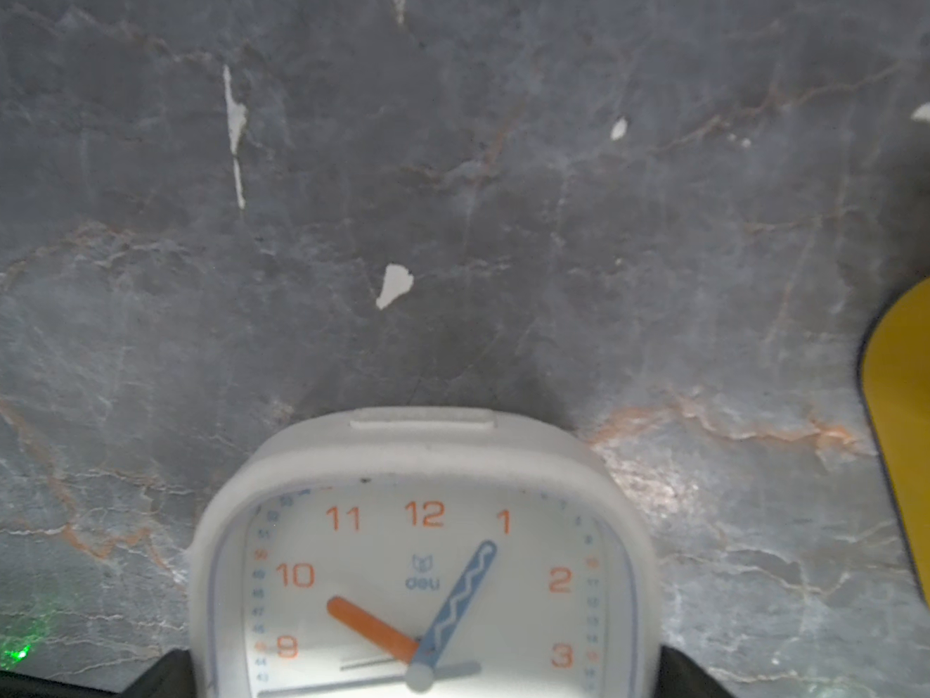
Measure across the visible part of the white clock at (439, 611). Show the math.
Actual size: about 8.5 cm
Edges: (188, 611), (659, 611)
Apparent size = 659 - 188 = 471 px
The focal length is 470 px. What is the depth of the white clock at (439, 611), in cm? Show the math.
Distance = focal length * actual size / apparent size = 470 * 8.5 / 471 = 8.5 cm
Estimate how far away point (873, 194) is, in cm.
9.7
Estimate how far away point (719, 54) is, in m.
0.09
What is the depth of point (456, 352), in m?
0.11
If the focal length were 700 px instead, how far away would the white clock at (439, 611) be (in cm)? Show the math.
Distance = focal length * actual size / apparent size = 700 * 8.5 / 471 = 12.6 cm
